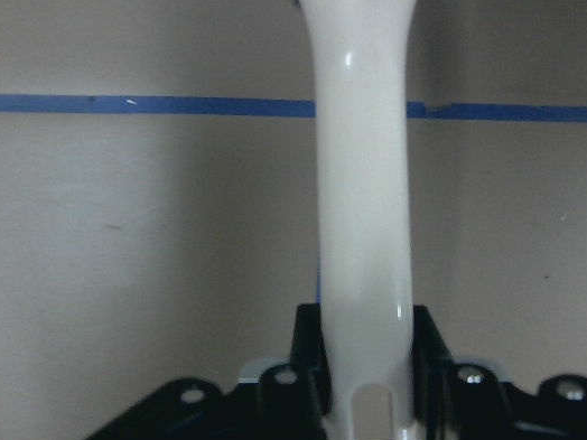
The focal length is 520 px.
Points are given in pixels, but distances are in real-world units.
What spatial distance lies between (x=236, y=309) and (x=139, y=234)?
3.00 inches

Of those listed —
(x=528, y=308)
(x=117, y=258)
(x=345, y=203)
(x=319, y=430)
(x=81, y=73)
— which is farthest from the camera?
(x=528, y=308)

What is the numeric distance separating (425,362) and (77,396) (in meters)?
0.29

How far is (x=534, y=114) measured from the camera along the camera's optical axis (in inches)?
12.44

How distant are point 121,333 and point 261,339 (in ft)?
0.29

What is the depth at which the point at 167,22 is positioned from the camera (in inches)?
11.58

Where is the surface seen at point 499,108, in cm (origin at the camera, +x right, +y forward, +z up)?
(12.6, 31.4, 6.9)

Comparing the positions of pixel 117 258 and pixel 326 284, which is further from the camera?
pixel 117 258

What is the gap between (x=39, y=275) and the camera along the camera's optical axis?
327 millimetres

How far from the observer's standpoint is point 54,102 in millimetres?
302

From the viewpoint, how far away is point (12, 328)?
0.33 metres

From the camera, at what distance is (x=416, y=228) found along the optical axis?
331mm

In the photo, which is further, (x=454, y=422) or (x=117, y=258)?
(x=117, y=258)

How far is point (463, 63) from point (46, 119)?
24.4 centimetres

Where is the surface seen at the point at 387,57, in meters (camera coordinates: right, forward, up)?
(0.025, 0.137, 0.043)

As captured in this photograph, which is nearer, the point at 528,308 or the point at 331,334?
the point at 331,334

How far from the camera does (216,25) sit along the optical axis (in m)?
0.29

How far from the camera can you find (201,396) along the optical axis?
11.0 cm

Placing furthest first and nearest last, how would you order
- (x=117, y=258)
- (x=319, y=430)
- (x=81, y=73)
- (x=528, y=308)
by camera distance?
(x=528, y=308)
(x=117, y=258)
(x=81, y=73)
(x=319, y=430)

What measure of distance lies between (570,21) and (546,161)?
0.09 m

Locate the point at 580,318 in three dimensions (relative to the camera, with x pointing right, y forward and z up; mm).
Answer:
(199, 353, -69)

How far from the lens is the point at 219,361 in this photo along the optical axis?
346 mm
